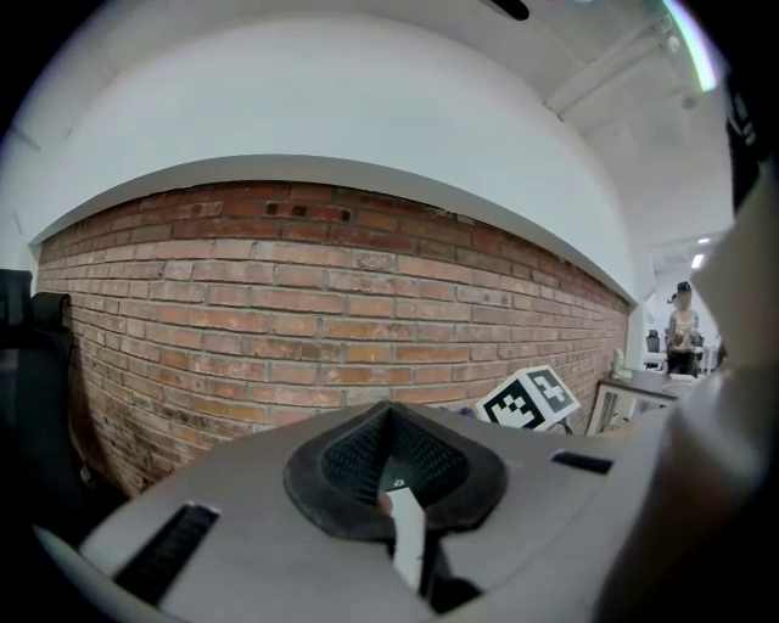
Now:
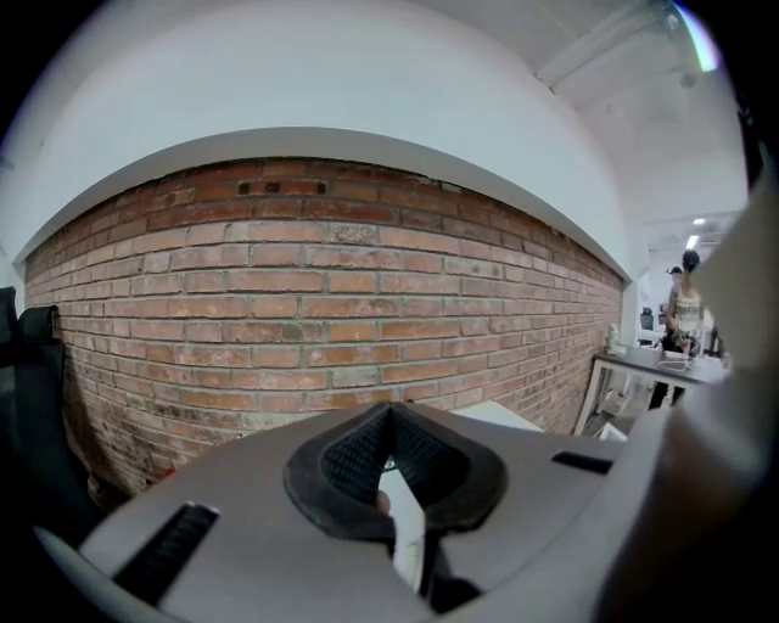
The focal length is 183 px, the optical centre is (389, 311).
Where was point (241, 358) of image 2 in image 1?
[258, 372]
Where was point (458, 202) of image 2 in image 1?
[471, 234]
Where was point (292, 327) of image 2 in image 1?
[311, 346]
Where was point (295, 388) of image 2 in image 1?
[309, 405]
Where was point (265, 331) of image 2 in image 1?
[285, 348]
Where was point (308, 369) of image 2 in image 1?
[324, 387]
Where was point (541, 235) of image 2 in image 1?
[548, 264]
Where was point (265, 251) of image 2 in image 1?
[290, 272]
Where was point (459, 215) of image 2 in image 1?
[472, 246]
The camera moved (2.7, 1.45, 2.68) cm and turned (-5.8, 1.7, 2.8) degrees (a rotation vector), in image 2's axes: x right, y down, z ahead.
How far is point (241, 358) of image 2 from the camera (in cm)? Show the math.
In image 1: (258, 372)
Lens distortion: too large to triangulate
Depth by eye ≈ 36.3 cm
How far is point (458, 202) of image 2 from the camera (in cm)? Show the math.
In image 1: (471, 234)
Lens distortion: too large to triangulate
Depth by eye ≈ 49.4 cm
